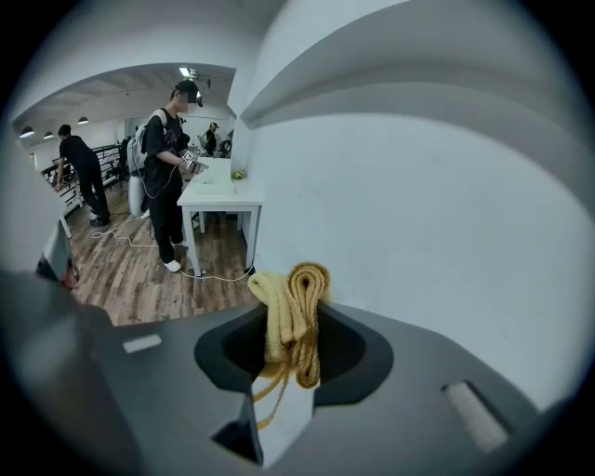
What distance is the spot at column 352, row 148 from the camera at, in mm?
358 millimetres
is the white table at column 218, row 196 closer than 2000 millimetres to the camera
yes
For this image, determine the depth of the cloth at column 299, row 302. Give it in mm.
93 millimetres
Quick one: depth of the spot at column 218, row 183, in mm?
1185 millimetres
